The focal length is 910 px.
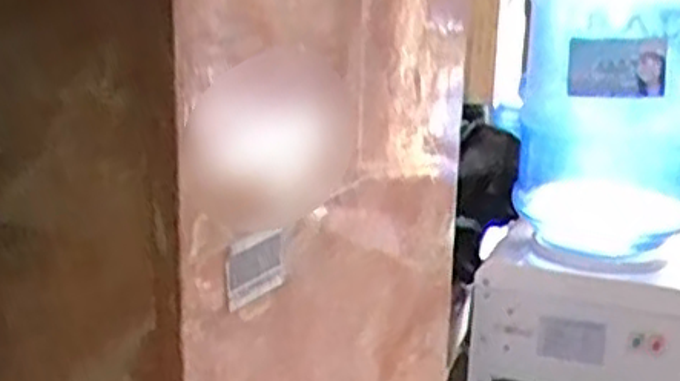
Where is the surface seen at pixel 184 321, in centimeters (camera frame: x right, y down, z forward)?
(-7.9, 6.7, 47.0)

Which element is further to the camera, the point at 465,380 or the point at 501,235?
the point at 501,235

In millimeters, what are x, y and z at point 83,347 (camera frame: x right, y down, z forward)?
(-141, 87, 506)

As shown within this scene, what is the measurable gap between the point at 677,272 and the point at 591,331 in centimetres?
14.2

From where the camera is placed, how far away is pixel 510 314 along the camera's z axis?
124.5cm

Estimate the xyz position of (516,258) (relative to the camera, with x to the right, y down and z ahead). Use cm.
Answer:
(25.6, 9.9, 130.3)

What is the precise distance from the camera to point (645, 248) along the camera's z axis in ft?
4.039

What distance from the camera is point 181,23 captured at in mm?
411

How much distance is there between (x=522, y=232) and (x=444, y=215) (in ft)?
1.869

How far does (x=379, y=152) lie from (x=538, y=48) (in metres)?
0.754

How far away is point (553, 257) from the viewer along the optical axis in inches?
49.89

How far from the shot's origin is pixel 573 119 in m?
1.294

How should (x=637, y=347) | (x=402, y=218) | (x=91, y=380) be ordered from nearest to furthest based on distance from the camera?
(x=91, y=380) < (x=402, y=218) < (x=637, y=347)

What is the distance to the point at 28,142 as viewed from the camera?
512mm

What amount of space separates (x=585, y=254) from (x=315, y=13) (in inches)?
30.88

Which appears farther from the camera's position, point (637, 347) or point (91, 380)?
point (637, 347)

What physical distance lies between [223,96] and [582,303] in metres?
0.862

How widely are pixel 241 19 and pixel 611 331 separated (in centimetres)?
88.9

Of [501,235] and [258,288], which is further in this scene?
[501,235]

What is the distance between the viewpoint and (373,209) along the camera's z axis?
26.00 inches

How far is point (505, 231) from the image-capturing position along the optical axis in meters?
1.442

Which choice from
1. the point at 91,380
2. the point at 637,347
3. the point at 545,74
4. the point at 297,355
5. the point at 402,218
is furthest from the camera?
the point at 545,74

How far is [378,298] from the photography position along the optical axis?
0.693 metres
